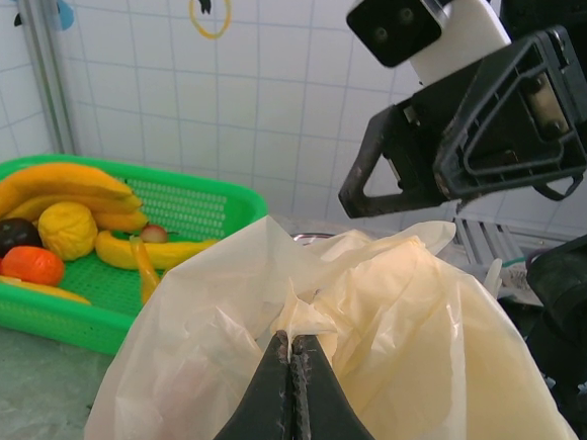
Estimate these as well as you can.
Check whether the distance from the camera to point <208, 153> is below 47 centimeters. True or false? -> false
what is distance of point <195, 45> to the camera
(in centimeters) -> 62.7
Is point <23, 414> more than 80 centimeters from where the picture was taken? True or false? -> false
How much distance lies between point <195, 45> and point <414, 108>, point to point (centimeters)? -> 50.5
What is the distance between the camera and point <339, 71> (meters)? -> 0.613
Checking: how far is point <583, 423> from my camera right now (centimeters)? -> 36.8
